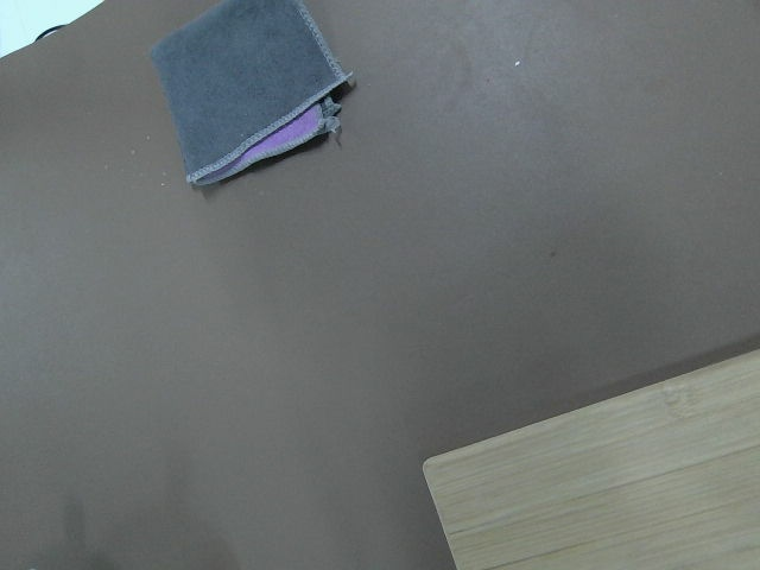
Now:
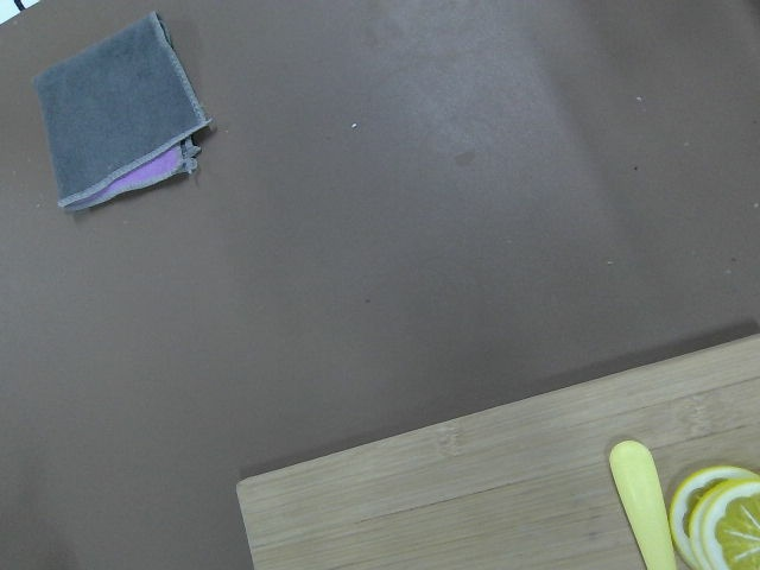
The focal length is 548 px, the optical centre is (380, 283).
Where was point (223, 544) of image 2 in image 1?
[406, 532]
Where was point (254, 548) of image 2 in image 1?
[451, 534]
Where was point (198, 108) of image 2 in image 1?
[334, 63]
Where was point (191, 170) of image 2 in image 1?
[334, 129]
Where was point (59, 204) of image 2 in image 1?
[190, 179]
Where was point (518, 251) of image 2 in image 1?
[732, 183]
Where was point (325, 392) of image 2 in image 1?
[512, 358]
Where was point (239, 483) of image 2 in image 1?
[425, 463]
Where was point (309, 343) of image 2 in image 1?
[487, 306]
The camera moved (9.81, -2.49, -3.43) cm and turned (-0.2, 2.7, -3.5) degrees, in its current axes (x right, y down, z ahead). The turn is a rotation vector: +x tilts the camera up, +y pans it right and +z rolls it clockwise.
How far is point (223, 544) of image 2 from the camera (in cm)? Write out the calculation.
Match in image 1: (406, 532)
Lens distortion: small
With the camera's turn undone = (406, 532) rotated by (0.2, -2.7, 3.5) degrees = (365, 530)
Shift in x = 365 - 223 = 142 px
Pixels from centre = 365 - 380 = -15 px
Depth = (focal length · move right - pixels from centre · move ahead) / shift = (548 · 9.81 - (-15) · (-3.43)) / 142 = (5375.88 - 51.45) / 142 = 5324.43 / 142 = 37.5 cm
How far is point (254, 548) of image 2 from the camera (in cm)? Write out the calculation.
Match in image 1: (451, 534)
Lens distortion: small
With the camera's turn undone = (451, 534) rotated by (0.2, -2.7, 3.5) degrees = (410, 534)
Shift in x = 410 - 254 = 156 px
Pixels from centre = 410 - 380 = 30 px
Depth = (focal length · move right - pixels from centre · move ahead) / shift = (548 · 9.81 - 30 · (-3.43)) / 156 = (5375.88 - (-102.9)) / 156 = 5478.78 / 156 = 35.1 cm
